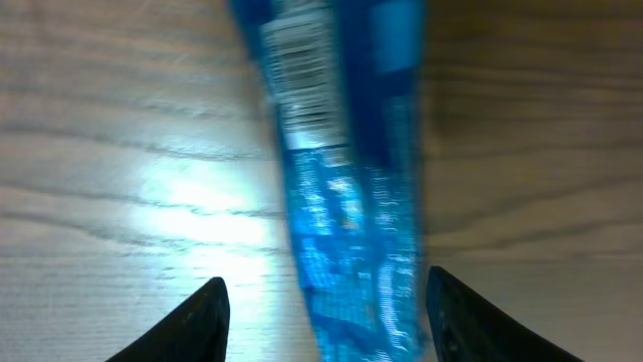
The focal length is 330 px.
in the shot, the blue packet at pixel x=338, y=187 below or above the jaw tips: above
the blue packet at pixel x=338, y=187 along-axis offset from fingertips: 4.5cm
